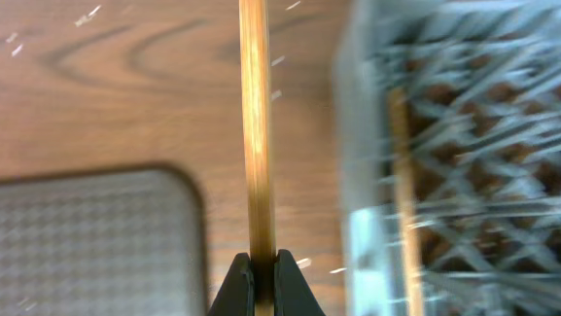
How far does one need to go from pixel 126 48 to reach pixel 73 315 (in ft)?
0.887

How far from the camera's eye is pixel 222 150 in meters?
0.306

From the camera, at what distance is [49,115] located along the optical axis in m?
0.321

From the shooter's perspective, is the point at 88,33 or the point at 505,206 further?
the point at 88,33

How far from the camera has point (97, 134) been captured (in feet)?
1.033

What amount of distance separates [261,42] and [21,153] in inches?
13.90

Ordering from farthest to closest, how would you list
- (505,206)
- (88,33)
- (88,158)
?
(88,33) → (88,158) → (505,206)

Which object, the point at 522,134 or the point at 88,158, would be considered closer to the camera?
the point at 522,134

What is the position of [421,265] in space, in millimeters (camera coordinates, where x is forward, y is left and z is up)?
(265, -117, -90)

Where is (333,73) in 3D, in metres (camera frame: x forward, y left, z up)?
(0.317, -0.053, 0.084)

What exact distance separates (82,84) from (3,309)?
231 mm

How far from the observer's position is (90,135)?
0.315 meters

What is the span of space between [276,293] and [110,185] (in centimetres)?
27.8

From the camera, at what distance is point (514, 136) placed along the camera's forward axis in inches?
11.02

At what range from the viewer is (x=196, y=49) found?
329mm

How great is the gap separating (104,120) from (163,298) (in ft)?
0.614

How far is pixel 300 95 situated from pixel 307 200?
0.338ft

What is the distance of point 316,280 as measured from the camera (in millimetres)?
278

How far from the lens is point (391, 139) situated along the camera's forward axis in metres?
0.279

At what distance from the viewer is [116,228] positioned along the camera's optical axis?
29.2 centimetres

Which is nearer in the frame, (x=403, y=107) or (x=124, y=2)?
(x=403, y=107)

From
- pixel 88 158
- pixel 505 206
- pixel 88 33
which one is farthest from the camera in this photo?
pixel 88 33

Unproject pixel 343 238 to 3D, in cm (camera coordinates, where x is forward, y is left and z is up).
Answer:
(28.5, -5.6, -7.3)
